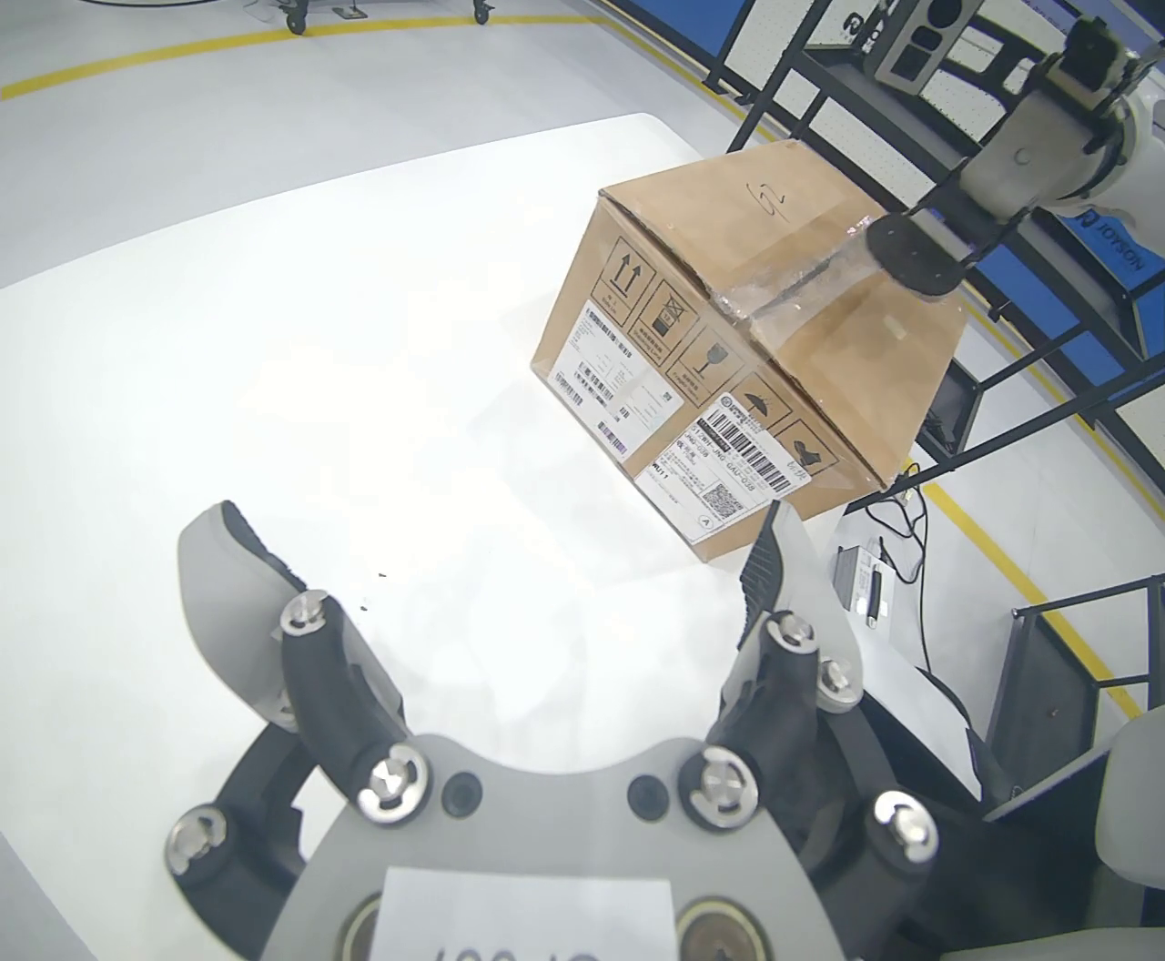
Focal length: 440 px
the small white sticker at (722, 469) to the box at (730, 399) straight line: 5.4 centimetres
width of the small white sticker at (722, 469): 7.4 centimetres
